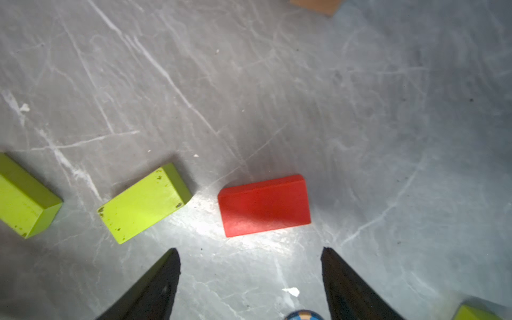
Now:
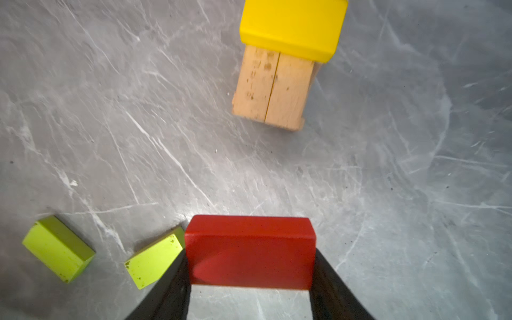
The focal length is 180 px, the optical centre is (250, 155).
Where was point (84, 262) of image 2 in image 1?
[45, 211]
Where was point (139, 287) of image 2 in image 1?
[120, 241]
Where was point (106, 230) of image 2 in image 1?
[74, 171]
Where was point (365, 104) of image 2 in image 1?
out of view
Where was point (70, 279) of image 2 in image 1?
[28, 232]
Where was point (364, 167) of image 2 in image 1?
[432, 69]
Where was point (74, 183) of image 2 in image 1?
[26, 108]
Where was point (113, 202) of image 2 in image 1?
[80, 132]
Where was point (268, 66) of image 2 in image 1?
out of view
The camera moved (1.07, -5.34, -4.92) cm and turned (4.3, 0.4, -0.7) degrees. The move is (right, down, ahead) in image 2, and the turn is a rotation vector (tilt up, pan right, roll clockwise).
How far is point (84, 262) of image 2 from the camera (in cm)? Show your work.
Same point in image 1: (45, 211)
Lens distortion: small, but non-square pixels can throw off triangulation
Estimated depth ≈ 18.1 cm
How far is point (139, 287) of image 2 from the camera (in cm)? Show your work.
Same point in image 1: (120, 241)
Lens distortion: small, but non-square pixels can throw off triangulation
Estimated depth ≈ 17.6 cm
